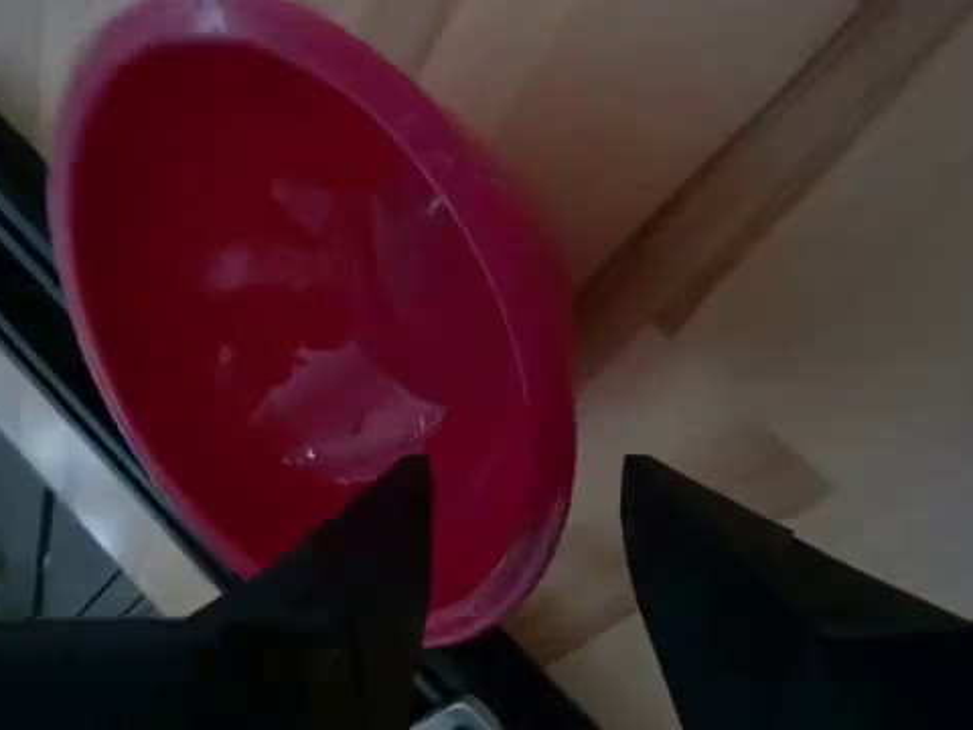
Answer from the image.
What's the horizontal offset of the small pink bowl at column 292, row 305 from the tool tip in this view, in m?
left: 0.052 metres
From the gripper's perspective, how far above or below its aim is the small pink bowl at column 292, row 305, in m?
up: 0.019 metres
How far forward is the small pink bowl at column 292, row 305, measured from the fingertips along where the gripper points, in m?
0.047 metres
